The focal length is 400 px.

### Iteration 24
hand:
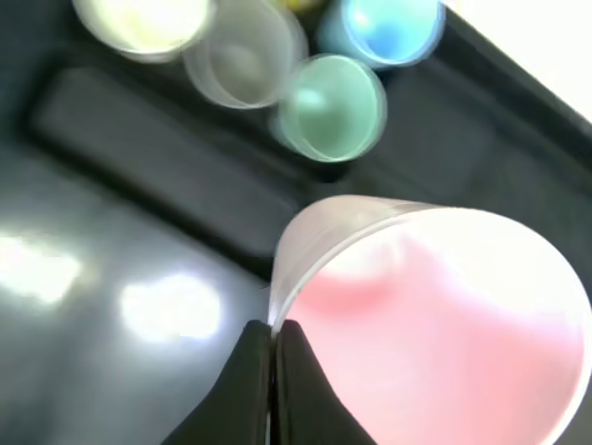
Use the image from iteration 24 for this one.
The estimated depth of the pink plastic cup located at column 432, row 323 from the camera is 5.6 inches.
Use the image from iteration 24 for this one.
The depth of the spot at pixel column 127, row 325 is 14.1 inches.

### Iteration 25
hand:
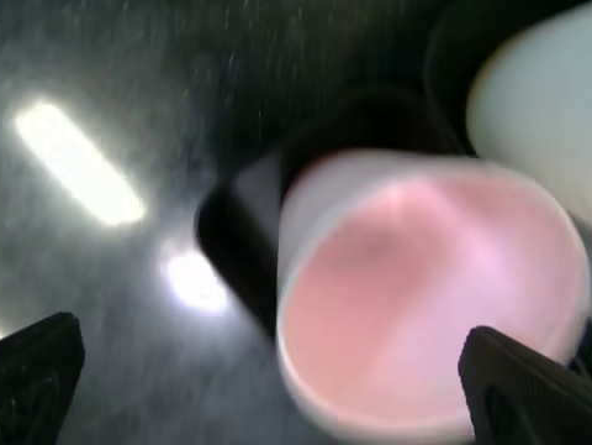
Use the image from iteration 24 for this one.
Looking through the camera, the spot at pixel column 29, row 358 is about 13.1 inches away.
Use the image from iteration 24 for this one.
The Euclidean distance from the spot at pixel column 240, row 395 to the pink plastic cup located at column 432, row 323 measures 3.7 inches.
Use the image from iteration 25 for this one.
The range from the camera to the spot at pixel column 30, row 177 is 6.0 inches.
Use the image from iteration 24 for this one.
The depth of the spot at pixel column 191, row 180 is 14.2 inches.
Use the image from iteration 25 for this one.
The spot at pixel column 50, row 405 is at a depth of 3.2 inches.
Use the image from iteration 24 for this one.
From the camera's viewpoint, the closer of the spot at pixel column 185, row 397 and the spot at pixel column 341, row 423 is the spot at pixel column 341, row 423.
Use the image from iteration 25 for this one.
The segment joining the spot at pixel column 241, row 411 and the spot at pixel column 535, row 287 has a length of 6.0 inches.
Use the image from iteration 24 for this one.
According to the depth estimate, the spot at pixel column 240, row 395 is 2.6 inches from the camera.
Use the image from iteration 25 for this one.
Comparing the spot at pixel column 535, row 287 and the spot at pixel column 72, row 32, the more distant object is the spot at pixel column 72, row 32.
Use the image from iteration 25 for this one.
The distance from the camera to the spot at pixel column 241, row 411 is 8.1 inches.
